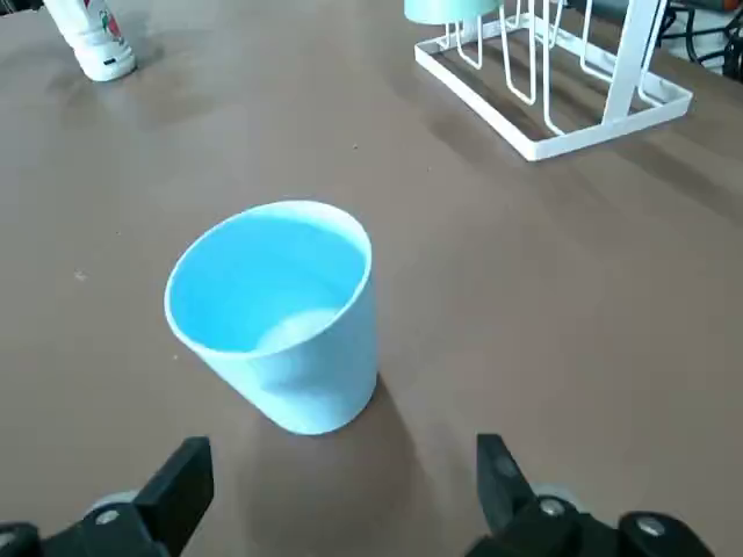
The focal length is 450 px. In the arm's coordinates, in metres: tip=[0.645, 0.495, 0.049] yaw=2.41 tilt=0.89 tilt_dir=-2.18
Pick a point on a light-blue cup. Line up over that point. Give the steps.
Light-blue cup: pixel (269, 295)
Going straight down, the gripper lands at: (368, 483)
Error right in the image ≈ -0.041 m
Error up in the image ≈ 0.074 m
Image right, in the arm's axes = (cos(yaw), sin(yaw)) = (cos(2.41), sin(2.41)) = (-0.744, 0.668)
Image up, in the arm's axes = (-sin(yaw), cos(yaw)) = (-0.668, -0.744)
Move = error right × image right + error up × image up = -0.041 × (-0.744, 0.668) + 0.074 × (-0.668, -0.744) = (-0.019, -0.082) m
Goal = tip + move = (0.645, 0.495) + (-0.019, -0.082) = (0.626, 0.413) m
Distance to move = √((-0.019)² + (-0.082)²) = 0.084 m
Lined up before moving (within 0.02 m)? 0.084 ≥ 0.02, so no
